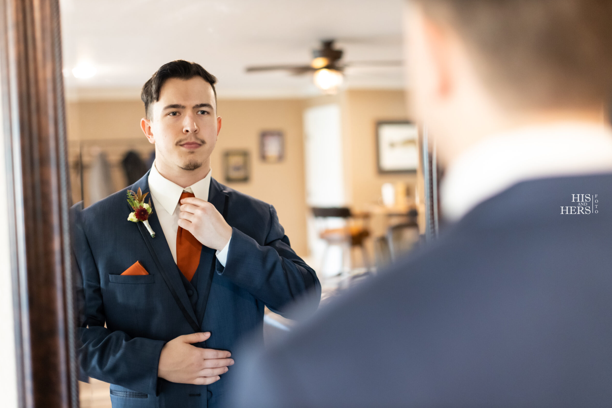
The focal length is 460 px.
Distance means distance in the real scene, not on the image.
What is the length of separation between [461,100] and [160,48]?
1.86ft

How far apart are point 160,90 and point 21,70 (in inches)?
8.4

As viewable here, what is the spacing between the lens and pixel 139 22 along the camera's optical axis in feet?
2.69

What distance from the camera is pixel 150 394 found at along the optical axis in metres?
0.82

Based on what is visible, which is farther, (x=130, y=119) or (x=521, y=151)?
(x=130, y=119)

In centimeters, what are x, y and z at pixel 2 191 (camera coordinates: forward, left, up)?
(79, 52, 2)

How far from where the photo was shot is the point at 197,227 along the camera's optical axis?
83cm

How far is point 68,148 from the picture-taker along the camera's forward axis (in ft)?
2.51

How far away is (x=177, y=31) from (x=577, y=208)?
2.33 feet

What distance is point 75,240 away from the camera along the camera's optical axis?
2.58ft

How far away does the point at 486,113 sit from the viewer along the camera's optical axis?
49 centimetres

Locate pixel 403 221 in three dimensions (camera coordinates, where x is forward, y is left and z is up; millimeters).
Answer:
(923, -198, -36)

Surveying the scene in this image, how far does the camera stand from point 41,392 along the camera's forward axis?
0.75 metres

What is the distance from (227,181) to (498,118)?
509 mm

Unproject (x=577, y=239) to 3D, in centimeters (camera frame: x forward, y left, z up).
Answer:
(43, -25, -3)

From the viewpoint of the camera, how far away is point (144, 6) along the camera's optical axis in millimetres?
820

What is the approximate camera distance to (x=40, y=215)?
74cm

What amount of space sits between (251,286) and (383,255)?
26 centimetres

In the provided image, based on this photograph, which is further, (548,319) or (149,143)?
(149,143)

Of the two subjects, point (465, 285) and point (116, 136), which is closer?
point (465, 285)

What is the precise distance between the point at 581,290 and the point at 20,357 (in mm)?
817
